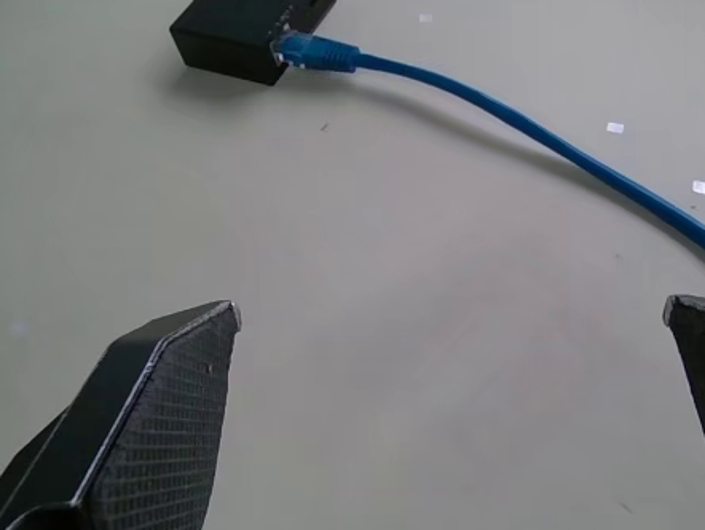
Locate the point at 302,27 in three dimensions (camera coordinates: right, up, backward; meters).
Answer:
(-0.020, 0.094, -0.253)

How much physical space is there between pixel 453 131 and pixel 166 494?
17.2cm

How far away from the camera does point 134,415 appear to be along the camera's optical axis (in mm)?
67

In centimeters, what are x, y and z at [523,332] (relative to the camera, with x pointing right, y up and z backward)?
(4.7, -1.8, -16.8)

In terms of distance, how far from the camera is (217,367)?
93 mm

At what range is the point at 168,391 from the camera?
75 mm

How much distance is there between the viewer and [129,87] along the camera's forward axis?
0.263 m

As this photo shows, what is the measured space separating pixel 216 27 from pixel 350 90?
2.25 inches

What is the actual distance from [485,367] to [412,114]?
103mm

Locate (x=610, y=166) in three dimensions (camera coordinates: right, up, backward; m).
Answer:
(0.082, 0.031, -0.195)

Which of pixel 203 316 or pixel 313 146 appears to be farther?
pixel 313 146

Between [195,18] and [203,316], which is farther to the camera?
[195,18]

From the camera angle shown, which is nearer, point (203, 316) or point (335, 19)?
point (203, 316)

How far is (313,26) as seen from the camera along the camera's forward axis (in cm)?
26.0

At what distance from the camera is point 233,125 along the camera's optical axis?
0.240 metres

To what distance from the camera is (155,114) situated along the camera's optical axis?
0.825 ft

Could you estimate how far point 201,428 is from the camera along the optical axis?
85 mm

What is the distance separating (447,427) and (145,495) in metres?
0.100

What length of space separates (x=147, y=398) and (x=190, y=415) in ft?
0.042

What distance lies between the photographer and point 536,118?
21.4 centimetres
